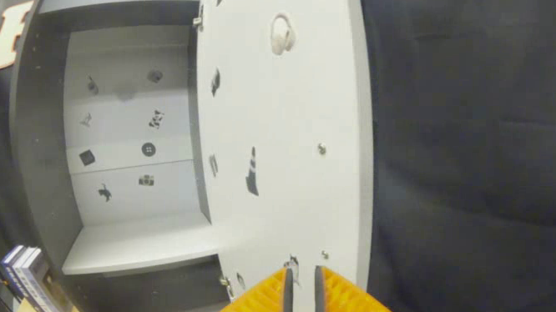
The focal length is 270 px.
Estimate the true distance between the white cabinet door at (286, 128) and point (213, 72). I need it in mm. Roughly is fine. Number only.
213
Pick the nearer of point (127, 97) and point (268, 118).
point (268, 118)
Is the camera closer to the white cabinet door at (286, 128) than to point (460, 221)?
yep
Which is nearer to us in this shot, point (505, 74) or point (213, 72)?
point (213, 72)
How far is point (502, 166) to point (505, 74) (mm)? Roughly is fine. Number only.
338
